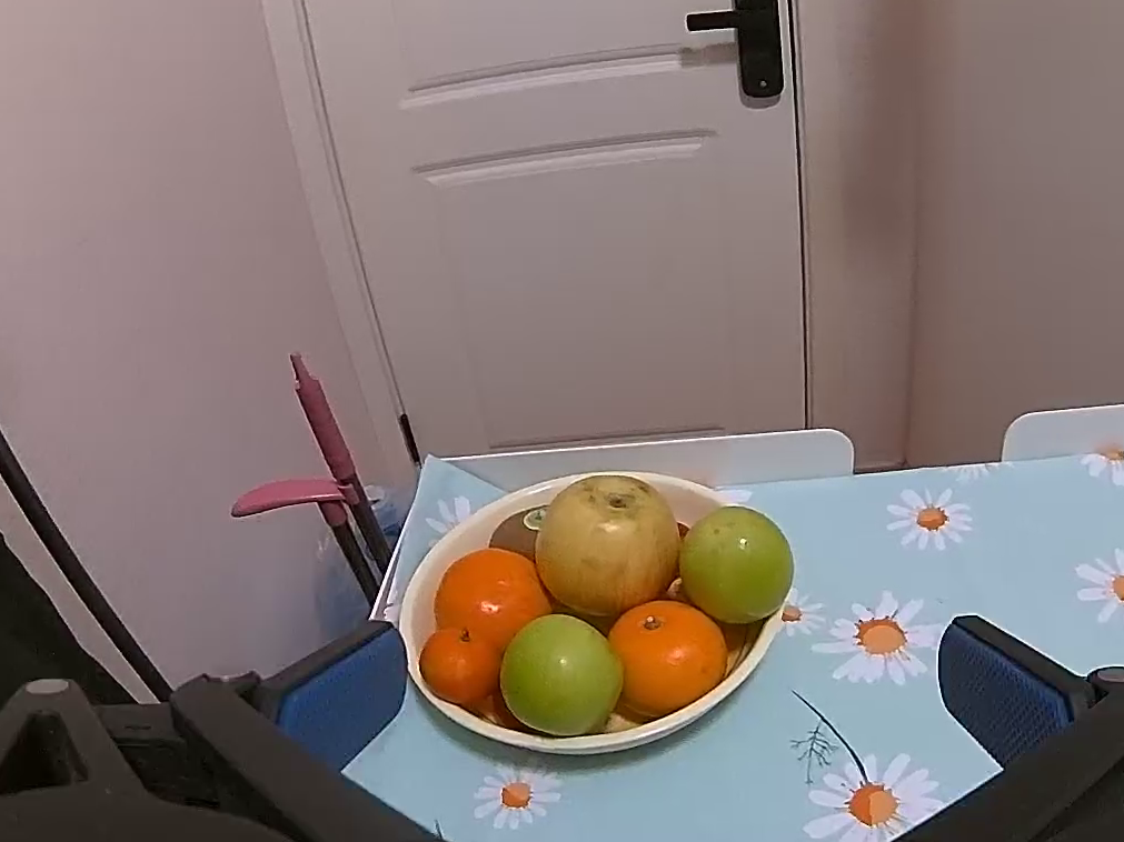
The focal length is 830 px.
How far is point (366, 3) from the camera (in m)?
1.104
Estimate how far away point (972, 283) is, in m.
1.078
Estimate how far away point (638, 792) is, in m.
0.353
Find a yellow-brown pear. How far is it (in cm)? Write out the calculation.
Pixel: (608, 544)
Edge pixels: (541, 577), (671, 510)
Size in pixels = sqrt((671 - 541)**2 + (577 - 510)**2) = 146 px
Actual size ~ 7.1 cm
Distance from the camera = focal length * actual size / size in pixels = 830 * 7.1 / 146 = 40.4 cm
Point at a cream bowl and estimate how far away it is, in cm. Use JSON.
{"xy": [473, 709], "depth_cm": 37.3}
